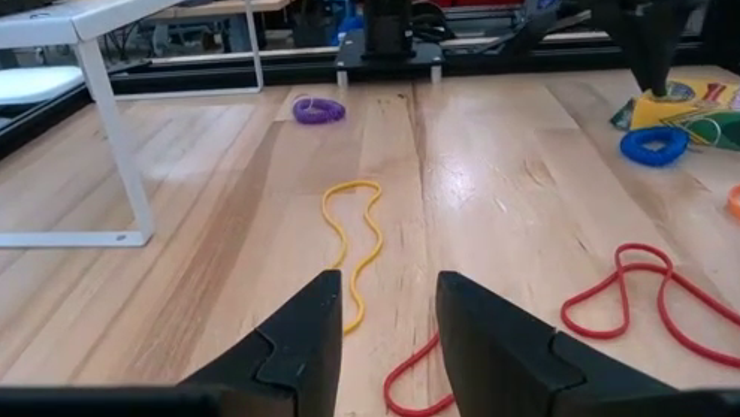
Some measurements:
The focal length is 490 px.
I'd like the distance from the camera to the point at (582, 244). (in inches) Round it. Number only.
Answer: 11
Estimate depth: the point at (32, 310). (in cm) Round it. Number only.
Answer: 25
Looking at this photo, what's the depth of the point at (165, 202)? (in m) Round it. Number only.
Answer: 0.35
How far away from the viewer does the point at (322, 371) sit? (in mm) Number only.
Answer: 79
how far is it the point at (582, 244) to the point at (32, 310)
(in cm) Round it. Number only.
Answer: 31
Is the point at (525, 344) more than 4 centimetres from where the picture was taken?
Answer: yes
